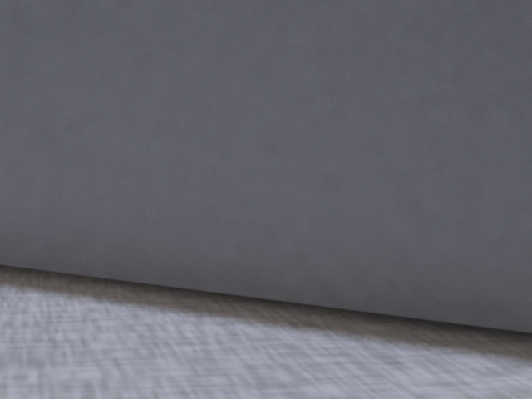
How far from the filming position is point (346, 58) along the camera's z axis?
0.960 feet

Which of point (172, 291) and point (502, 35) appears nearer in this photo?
point (502, 35)

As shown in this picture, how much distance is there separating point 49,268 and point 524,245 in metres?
0.164

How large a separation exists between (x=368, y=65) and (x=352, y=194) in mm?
35

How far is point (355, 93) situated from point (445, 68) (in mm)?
27

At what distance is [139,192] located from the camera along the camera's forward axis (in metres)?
0.337

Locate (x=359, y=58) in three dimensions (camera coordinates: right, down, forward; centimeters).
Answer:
(2.5, -3.7, 29.0)

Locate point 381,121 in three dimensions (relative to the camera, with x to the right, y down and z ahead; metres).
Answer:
(0.030, -0.020, 0.288)

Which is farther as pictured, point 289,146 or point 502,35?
point 289,146

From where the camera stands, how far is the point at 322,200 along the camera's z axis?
0.299m

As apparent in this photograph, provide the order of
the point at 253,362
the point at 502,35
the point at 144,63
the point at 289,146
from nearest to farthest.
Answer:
the point at 253,362 → the point at 502,35 → the point at 289,146 → the point at 144,63

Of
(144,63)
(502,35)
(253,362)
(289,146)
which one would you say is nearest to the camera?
(253,362)

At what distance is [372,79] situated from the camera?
0.946 feet

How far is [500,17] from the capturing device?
0.877ft

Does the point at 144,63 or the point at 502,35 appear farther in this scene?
the point at 144,63

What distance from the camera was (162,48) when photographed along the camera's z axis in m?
0.328

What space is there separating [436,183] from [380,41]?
4.0cm

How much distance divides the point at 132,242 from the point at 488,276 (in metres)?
0.117

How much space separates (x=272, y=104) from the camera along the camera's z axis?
12.08 inches

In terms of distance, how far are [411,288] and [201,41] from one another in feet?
0.314

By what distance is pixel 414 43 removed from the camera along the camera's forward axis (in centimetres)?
28.1

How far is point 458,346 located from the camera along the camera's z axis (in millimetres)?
260

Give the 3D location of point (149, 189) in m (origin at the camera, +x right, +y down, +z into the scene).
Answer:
(-0.035, -0.003, 0.334)
